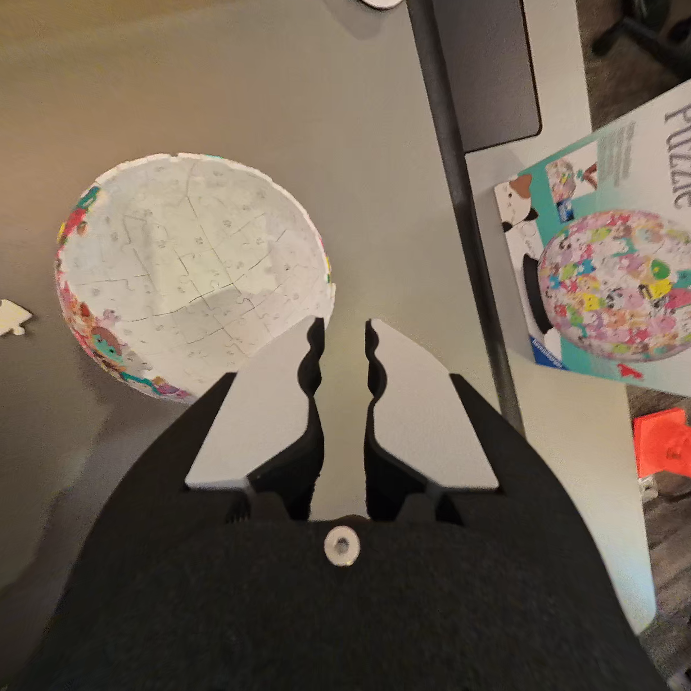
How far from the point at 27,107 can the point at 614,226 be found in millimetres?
396

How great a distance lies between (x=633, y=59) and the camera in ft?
3.64

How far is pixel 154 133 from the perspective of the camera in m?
0.20

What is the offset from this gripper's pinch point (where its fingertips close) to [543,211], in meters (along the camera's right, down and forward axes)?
(0.167, -0.102, 0.101)

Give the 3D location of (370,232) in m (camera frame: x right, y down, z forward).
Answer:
(0.022, -0.099, 0.253)

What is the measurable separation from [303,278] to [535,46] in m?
0.33

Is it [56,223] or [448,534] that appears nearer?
[448,534]

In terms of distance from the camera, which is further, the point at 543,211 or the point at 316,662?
the point at 543,211

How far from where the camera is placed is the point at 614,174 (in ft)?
0.62

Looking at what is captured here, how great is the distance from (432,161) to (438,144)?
0.02 metres

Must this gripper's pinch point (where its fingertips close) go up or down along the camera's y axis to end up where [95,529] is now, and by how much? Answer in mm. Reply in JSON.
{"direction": "down", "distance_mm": 45}

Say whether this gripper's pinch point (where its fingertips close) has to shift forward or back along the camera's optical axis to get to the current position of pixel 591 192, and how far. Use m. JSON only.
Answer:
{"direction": "forward", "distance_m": 0.064}

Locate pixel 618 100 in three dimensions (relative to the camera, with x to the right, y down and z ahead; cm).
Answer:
(105.0, -94.2, 111.6)

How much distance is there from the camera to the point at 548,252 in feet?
0.83

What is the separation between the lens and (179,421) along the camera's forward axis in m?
0.07

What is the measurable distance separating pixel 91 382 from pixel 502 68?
1.433ft

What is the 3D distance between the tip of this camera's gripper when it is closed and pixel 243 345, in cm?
10.8

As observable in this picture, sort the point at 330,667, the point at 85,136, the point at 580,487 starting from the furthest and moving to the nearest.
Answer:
1. the point at 580,487
2. the point at 85,136
3. the point at 330,667

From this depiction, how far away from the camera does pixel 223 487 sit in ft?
0.20

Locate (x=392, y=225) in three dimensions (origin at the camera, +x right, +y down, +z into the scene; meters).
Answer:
(0.042, -0.107, 0.258)

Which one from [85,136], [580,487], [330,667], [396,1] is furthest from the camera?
[580,487]

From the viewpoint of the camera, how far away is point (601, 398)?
0.35 m

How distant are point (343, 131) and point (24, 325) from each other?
273 millimetres

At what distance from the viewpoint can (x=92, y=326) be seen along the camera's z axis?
0.357 ft

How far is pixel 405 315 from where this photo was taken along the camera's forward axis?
10.67 inches

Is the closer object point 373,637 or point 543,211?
point 373,637

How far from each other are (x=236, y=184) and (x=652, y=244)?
0.857 ft
